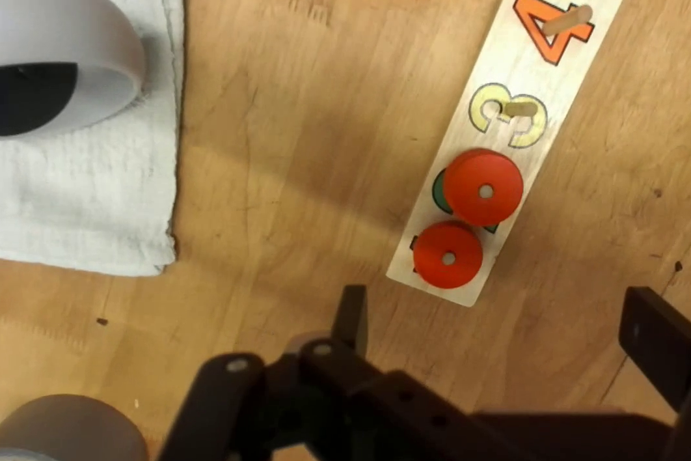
Prompt: Reading the picture upward from its lower edge, which comes last, the printed numerals or the orange disc?
Response: the printed numerals

Prompt: Sweeping a vertical line from the image's left edge toward its right, would it reach the orange disc before the printed numerals?
Response: yes

Prompt: If a hook dragged the printed numerals horizontally until it reached the nearer side edge of the picture, would it move right or left?
Response: right

